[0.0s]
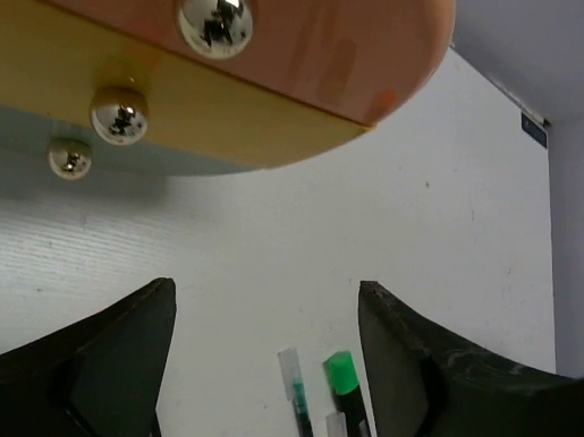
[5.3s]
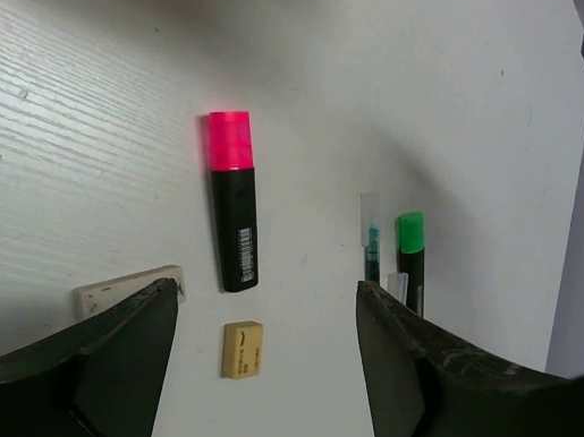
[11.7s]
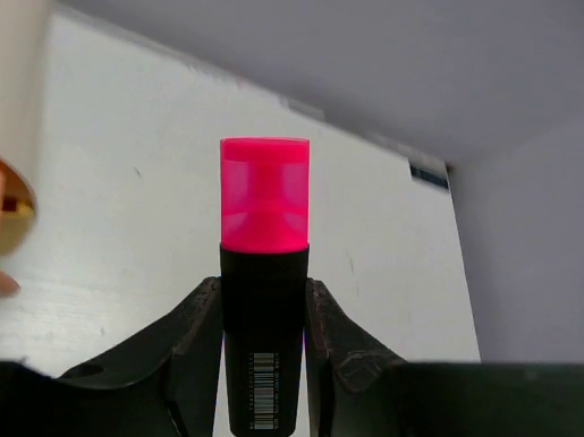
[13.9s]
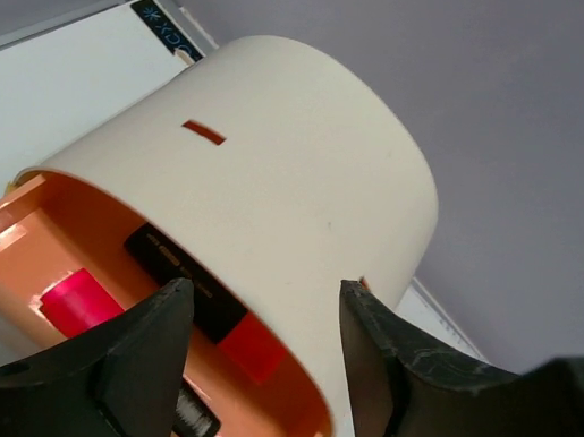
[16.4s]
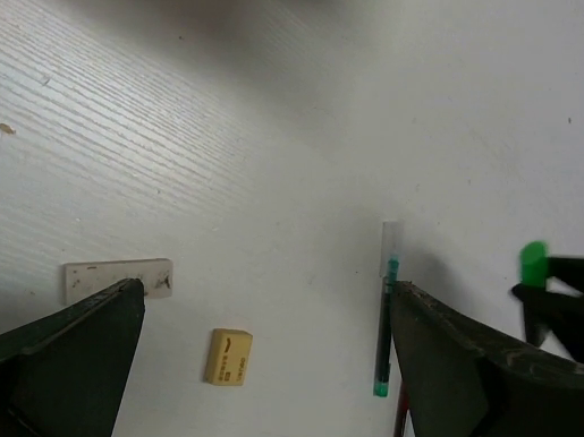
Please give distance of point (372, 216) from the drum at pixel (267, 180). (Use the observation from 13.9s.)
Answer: 6.5 centimetres
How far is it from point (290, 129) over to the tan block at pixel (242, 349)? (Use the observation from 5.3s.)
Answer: 14.6 centimetres
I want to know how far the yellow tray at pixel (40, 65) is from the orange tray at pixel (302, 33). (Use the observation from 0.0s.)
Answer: 9.2 centimetres
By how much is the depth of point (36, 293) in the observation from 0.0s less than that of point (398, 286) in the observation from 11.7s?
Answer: 41.7 centimetres
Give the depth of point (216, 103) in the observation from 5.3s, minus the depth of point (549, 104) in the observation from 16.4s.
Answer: -21.3 centimetres
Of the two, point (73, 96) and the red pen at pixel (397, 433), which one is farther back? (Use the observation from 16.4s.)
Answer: The red pen at pixel (397, 433)
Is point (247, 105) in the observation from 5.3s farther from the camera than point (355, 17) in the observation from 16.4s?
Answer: Nope
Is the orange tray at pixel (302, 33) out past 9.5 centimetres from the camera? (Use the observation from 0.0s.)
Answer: Yep
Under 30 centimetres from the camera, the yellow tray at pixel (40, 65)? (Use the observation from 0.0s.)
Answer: Yep
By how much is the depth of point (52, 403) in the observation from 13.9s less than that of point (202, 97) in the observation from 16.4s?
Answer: 19.8 centimetres
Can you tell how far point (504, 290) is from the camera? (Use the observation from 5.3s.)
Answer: 59.0 centimetres
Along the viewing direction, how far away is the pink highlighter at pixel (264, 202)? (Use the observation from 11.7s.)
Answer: 12.6 centimetres
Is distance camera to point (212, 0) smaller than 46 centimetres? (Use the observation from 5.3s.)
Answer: Yep
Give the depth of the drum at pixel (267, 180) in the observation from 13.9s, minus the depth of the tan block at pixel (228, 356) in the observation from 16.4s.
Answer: -5.4 centimetres
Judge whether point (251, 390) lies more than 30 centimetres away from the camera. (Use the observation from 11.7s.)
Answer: Nope
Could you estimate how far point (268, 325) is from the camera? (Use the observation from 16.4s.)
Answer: 29.2 centimetres
